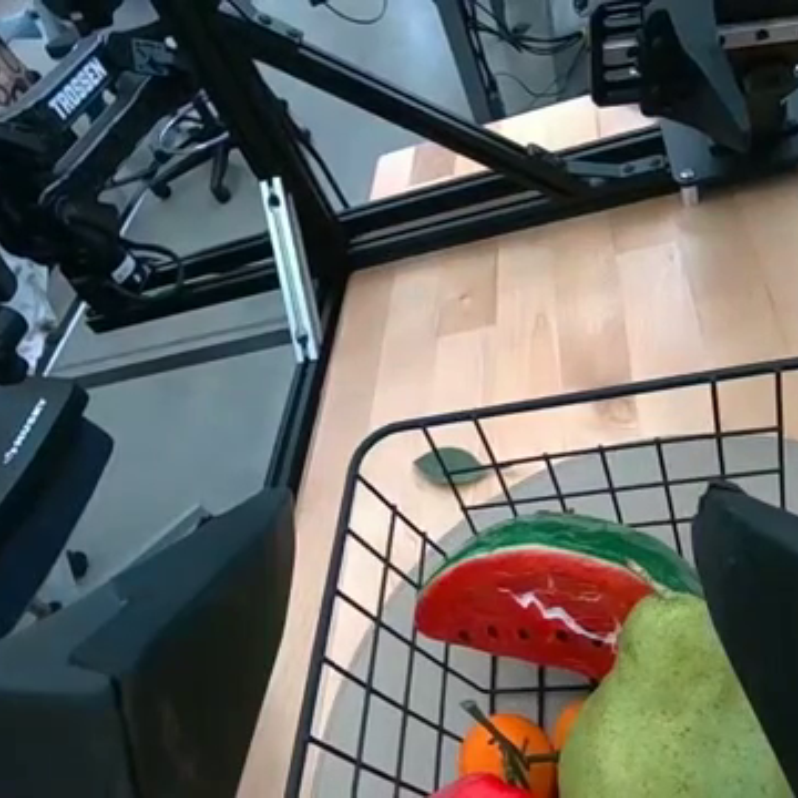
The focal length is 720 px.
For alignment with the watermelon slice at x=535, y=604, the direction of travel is right.
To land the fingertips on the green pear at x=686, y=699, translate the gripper 0.068 m to the right, 0.121 m down and 0.089 m forward.
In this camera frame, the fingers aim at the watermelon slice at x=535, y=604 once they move down.
